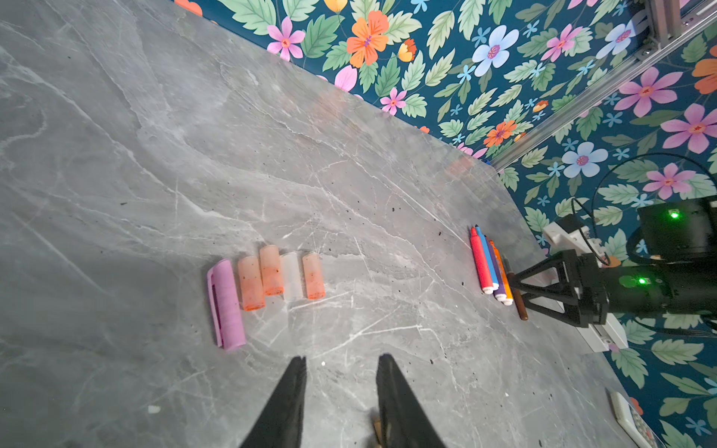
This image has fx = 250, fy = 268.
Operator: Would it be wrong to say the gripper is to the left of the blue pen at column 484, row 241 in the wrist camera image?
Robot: no
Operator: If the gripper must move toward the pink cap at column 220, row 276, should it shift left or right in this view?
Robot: left
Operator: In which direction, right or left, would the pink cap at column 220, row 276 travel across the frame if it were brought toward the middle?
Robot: right
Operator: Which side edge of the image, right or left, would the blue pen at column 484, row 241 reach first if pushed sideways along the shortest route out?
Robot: right
